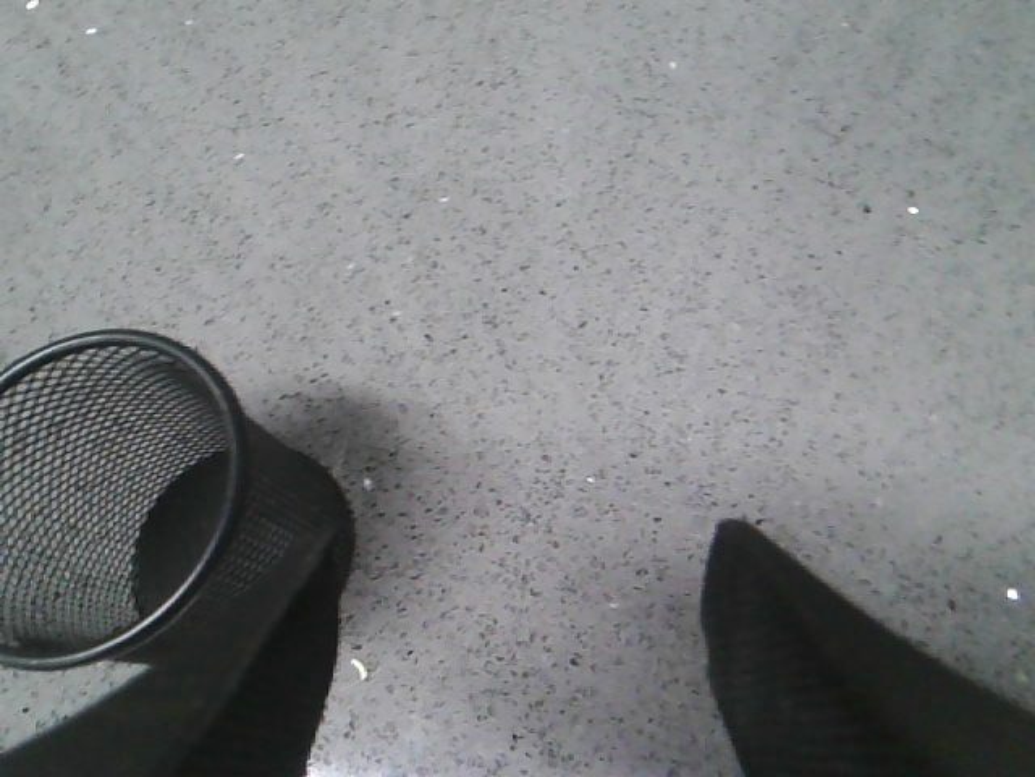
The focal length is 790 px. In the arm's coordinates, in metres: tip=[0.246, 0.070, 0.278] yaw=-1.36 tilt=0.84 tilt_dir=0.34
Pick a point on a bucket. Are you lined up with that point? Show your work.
Bucket: pixel (96, 439)
Going straight down, the gripper lands at: (602, 691)
Error right in the picture ≈ -0.154 m
Error up in the picture ≈ 0.077 m
Picture right, in the arm's axes = (cos(yaw), sin(yaw)) = (cos(-1.36), sin(-1.36)) = (0.209, -0.978)
Picture up, in the arm's axes = (-sin(yaw), cos(yaw)) = (0.978, 0.209)
Move = error right * picture right + error up * picture up = -0.154 * (0.209, -0.978) + 0.077 * (0.978, 0.209) = (0.043, 0.167) m
New position = tip + move = (0.246, 0.070) + (0.043, 0.167) = (0.289, 0.237) m
Length of the move = sqrt(0.043^2 + 0.167^2) = 0.172 m
Lined up (within 0.02 m)? 0.172 >= 0.02, so no
